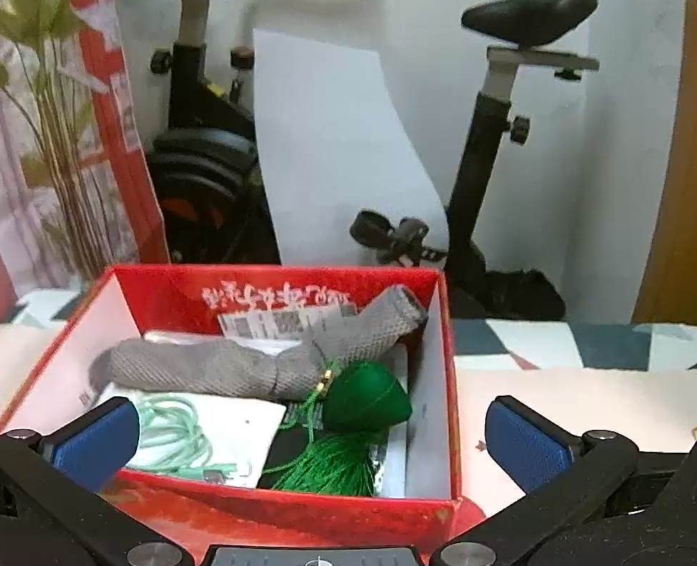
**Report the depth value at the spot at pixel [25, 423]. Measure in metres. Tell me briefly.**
Roughly 0.329 metres from the viewpoint.

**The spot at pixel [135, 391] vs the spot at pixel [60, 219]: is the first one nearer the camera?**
yes

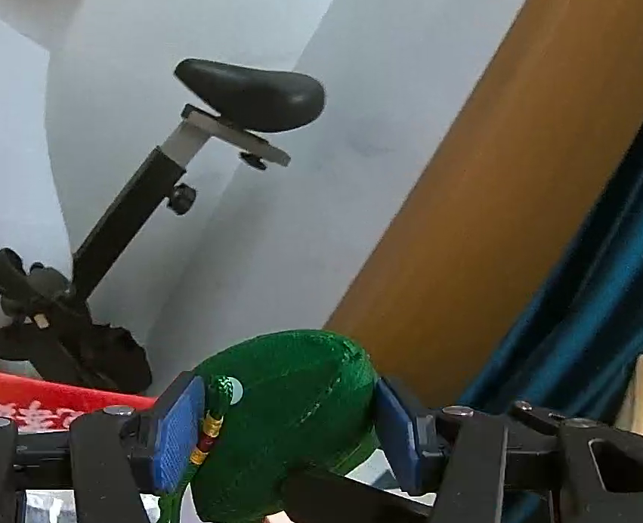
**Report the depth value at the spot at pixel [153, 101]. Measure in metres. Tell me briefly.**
Roughly 1.098 metres from the viewpoint.

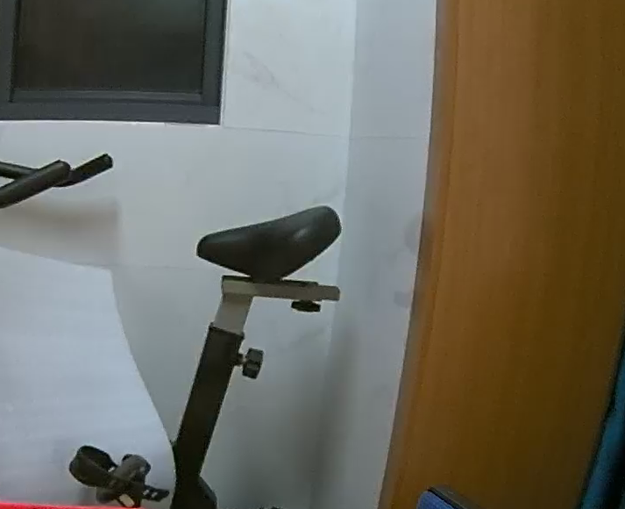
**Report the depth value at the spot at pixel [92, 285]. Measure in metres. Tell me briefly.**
Roughly 1.281 metres from the viewpoint.

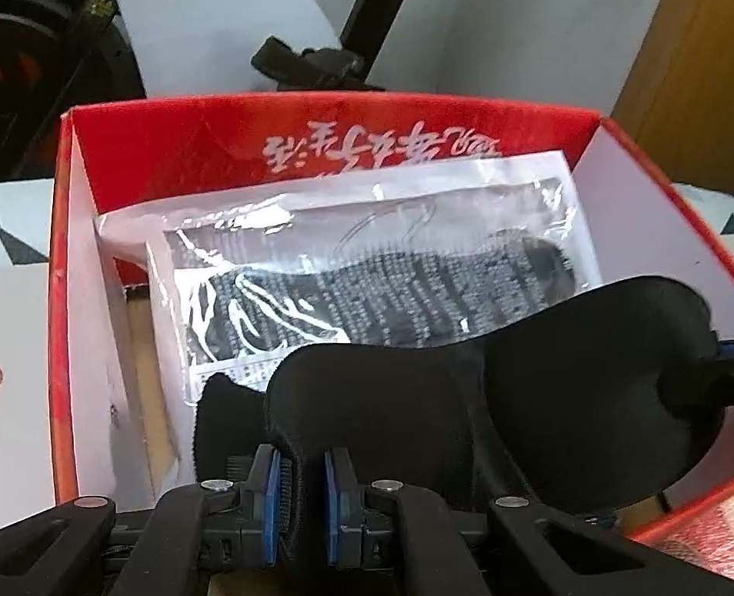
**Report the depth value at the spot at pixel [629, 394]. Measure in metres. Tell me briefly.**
Roughly 0.211 metres from the viewpoint.

